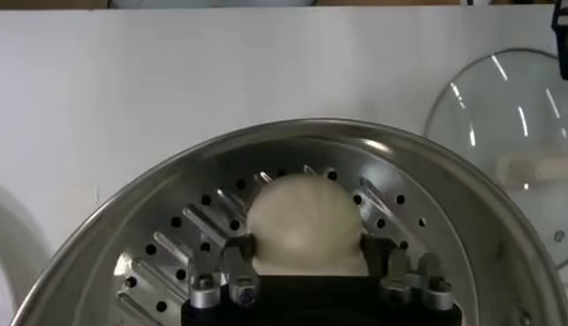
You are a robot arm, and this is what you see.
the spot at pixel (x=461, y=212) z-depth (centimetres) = 23
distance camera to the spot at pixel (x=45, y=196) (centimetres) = 34
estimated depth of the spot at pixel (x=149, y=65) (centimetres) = 36
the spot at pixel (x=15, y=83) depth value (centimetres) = 34
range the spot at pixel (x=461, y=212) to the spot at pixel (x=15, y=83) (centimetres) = 40
